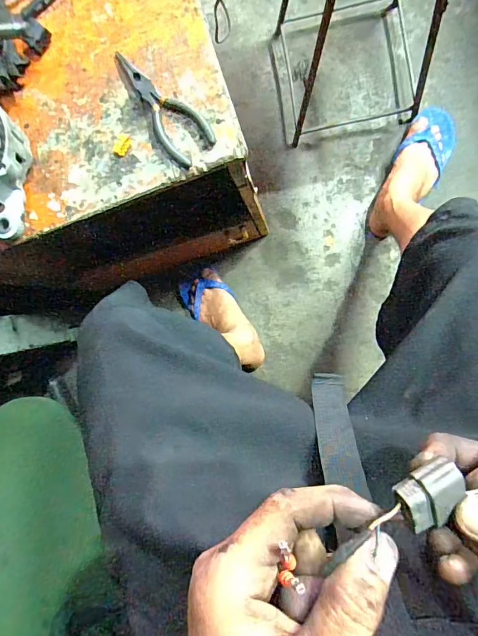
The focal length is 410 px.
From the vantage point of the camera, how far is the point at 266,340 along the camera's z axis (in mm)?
945

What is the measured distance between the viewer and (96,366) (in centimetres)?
42.0

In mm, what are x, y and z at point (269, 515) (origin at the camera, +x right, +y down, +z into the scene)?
(14, 91, 188)

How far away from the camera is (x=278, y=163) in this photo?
94.8 centimetres

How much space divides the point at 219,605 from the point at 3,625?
2.774ft

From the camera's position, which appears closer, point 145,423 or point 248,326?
point 145,423

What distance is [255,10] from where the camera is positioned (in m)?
0.951

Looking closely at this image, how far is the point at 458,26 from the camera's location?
0.880m

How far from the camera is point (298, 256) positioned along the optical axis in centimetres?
92.8

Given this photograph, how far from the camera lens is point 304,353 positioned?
0.937m

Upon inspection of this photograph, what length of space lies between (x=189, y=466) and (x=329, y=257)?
0.676 meters

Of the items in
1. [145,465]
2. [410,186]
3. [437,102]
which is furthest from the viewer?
[437,102]

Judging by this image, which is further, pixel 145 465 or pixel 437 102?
pixel 437 102

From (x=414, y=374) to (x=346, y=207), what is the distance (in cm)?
61.2

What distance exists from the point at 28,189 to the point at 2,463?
0.474 metres

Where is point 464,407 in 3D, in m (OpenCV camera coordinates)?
(0.203, 0.081, 0.364)

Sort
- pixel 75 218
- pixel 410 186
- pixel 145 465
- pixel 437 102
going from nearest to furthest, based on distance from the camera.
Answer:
pixel 145 465 < pixel 75 218 < pixel 410 186 < pixel 437 102

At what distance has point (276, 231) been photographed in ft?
3.061

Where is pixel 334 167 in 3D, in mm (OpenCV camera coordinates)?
(216, -340, 919)

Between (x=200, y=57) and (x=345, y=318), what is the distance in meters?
0.629

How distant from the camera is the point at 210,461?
0.361 metres

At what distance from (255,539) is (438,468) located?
0.088 m
